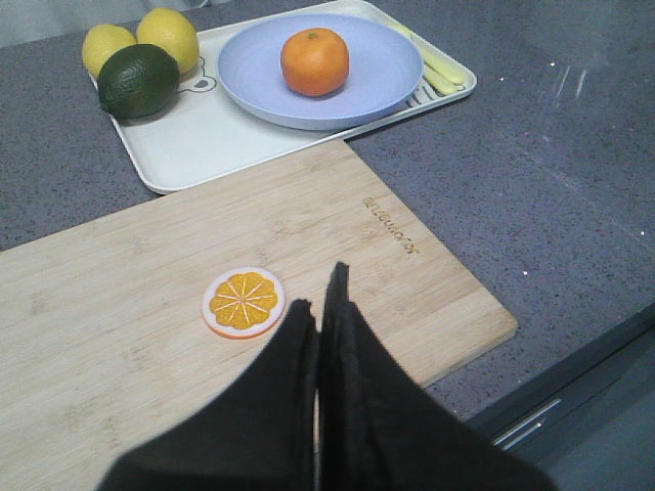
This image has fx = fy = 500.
Relative to the camera, the spot at (626, 240) sits at a depth of 40.8 cm.
The actual distance between the spot at (441, 256) and the spot at (357, 464) is close to 32.3 cm.
Subtracting the depth of the spot at (214, 368) from that of the spot at (441, 256) gives 6.2 cm.
A string stretched from the spot at (626, 240) to the spot at (493, 396) would measure 18.9 cm.
Between the spot at (357, 464) and the spot at (493, 396), the one lying at greater depth is the spot at (493, 396).
Between the spot at (147, 124) and the spot at (454, 392), the one that comes first in depth is the spot at (454, 392).
